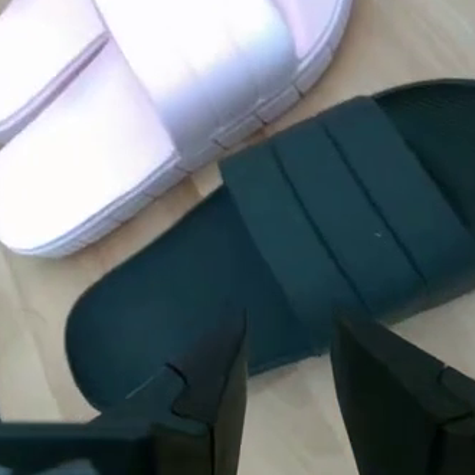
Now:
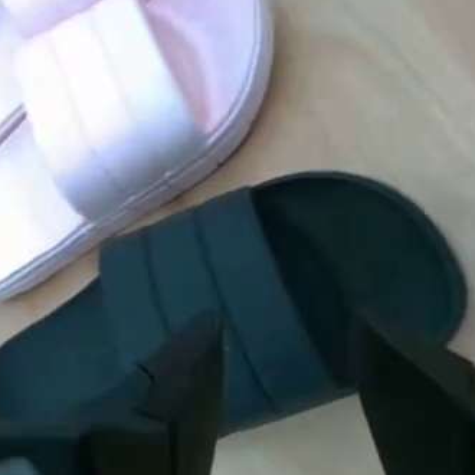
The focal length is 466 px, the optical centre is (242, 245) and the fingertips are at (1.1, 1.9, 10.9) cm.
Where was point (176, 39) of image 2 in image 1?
out of view
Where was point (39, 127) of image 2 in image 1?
[131, 53]
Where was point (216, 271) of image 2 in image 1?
[357, 170]
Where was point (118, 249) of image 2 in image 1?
[244, 158]
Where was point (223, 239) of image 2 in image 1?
[358, 138]
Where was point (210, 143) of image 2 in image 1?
[301, 68]
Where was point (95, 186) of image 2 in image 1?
[193, 112]
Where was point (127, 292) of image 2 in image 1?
[265, 198]
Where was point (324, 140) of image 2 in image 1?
[408, 60]
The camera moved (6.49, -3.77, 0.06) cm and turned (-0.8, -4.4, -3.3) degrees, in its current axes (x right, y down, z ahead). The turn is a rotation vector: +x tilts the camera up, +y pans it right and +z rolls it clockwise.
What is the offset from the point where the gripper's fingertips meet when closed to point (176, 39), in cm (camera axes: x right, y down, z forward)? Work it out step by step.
Same point in image 1: out of view, so can't triangulate
Estimated depth ≈ 22.7 cm
Right of the camera = (x - centre x) * depth / focal length = (176 - 242) * 22.7 / 466 = -3.2 cm
Down from the camera = (y - centre y) * depth / focal length = (39 - 245) * 22.7 / 466 = -10.0 cm
Offset = (right, down, depth) - fingertips = (-3.2, -10.0, 22.7) - (1.1, 1.9, 10.9) = (-4.3, -11.9, 11.8) cm
Between the fingers? no
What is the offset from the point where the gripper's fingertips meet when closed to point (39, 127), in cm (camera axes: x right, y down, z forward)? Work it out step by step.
Same point in image 1: (131, 53)
Lens distortion: small
Without the rotation = (131, 53) rotated by (0.8, 4.4, 3.3) degrees = (179, 43)
Shift in x = 179 - 39 = 140 px
Pixels from centre = 179 - 242 = -63 px
Depth = (focal length * move right - pixels from centre * move ahead) / shift = (466 * 6.49 - (-63) * 0.06) / 140 = (3024.34 - (-3.78)) / 140 = 3028.12 / 140 = 21.6 cm
Right of the camera = (x - centre x) * depth / focal length = (39 - 242) * 21.6 / 466 = -9.4 cm
Down from the camera = (y - centre y) * depth / focal length = (127 - 245) * 21.6 / 466 = -5.5 cm
Offset = (right, down, depth) - fingertips = (-9.4, -5.5, 21.6) - (1.1, 1.9, 10.9) = (-10.5, -7.4, 10.7) cm
Between the fingers? no
